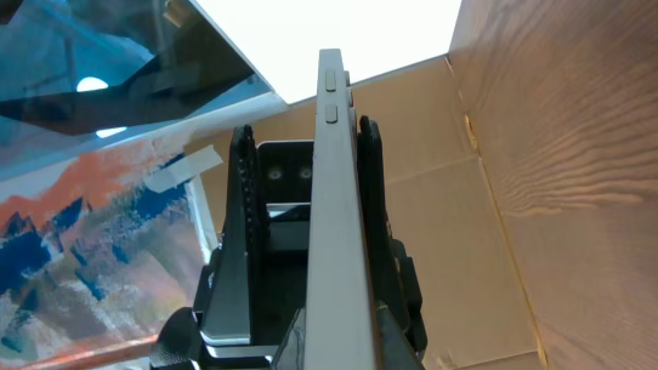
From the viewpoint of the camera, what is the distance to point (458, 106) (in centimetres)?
78.5

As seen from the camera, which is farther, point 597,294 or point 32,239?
point 32,239

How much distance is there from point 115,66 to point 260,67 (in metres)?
0.258

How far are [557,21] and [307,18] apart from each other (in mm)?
352

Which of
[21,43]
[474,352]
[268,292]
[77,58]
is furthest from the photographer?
[474,352]

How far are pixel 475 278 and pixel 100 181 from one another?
85.7cm

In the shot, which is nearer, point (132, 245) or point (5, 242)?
point (132, 245)

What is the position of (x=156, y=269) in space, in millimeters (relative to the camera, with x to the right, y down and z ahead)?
(-388, 191, 876)

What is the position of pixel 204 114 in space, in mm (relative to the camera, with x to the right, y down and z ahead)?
(-277, -157, 881)

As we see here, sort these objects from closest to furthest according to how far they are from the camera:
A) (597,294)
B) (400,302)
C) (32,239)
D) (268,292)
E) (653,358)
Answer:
(400,302) < (268,292) < (653,358) < (597,294) < (32,239)

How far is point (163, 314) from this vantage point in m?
0.865

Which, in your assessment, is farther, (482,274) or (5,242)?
(5,242)

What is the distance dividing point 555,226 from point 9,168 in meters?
1.196

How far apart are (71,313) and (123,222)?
25.4 cm

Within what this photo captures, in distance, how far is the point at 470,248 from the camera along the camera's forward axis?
758mm

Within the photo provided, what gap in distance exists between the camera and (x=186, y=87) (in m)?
0.803

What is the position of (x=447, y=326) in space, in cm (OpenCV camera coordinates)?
(22.9, 27.5, 75.4)

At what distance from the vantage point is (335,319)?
0.069m

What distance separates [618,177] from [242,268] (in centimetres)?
33.5

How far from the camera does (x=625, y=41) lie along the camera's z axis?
0.917 feet

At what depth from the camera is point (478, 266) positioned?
0.753 meters

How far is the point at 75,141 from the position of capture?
94.6 centimetres

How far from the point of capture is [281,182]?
226 mm
